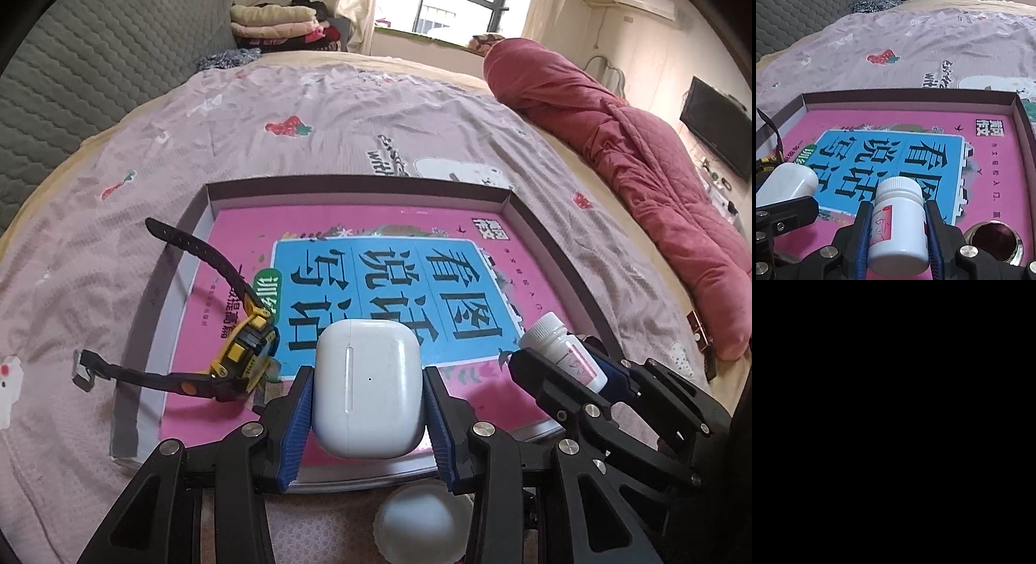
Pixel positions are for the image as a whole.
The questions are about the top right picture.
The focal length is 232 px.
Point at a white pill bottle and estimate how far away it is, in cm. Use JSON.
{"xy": [898, 226], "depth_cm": 9.3}
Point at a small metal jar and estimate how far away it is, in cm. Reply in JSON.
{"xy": [994, 241], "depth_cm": 10.8}
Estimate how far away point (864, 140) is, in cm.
25.4
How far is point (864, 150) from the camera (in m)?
0.240
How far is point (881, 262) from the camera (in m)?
0.085
